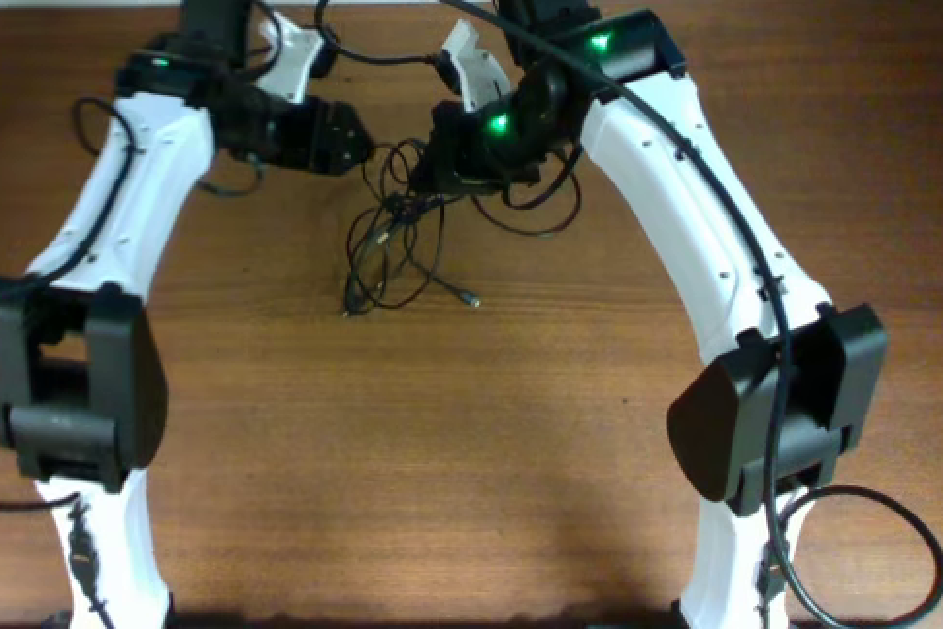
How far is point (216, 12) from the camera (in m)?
0.691
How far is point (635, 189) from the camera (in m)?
0.554
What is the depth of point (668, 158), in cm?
52.7
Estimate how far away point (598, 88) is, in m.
0.548
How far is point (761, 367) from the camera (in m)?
0.464
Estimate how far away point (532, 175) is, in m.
0.744
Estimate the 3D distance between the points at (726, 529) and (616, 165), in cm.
24.5
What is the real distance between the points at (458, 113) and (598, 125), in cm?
17.0
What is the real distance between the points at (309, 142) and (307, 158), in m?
0.014
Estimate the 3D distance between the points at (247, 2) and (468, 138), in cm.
21.2
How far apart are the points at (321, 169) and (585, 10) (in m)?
0.270
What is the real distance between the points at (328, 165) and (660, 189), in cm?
33.5
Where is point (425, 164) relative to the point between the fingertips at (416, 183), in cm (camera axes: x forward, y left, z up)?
-2.3, -0.7, 1.5
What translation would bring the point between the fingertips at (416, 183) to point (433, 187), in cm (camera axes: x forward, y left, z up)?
-3.2, -1.3, -0.7
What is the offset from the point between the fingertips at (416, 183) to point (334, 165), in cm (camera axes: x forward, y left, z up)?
-1.5, 7.3, 1.4
